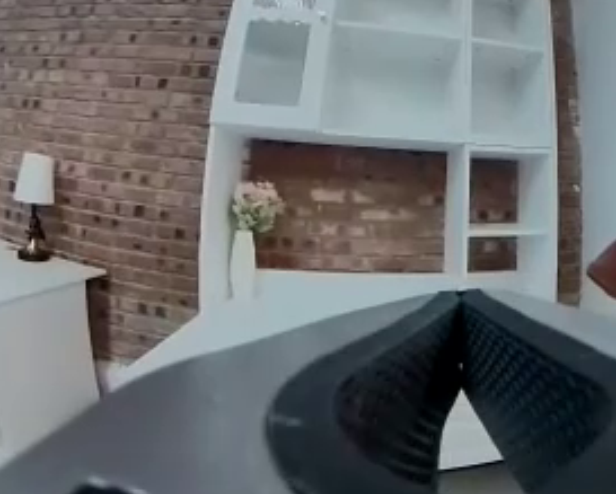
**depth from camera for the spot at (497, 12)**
94.3 centimeters or so.

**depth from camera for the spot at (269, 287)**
123.3 centimeters or so.

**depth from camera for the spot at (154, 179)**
133.5 centimeters or so.

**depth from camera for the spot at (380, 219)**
122.2 centimeters or so.

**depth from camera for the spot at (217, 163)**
100.0 centimeters or so.

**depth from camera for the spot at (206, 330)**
92.8 centimeters or so.

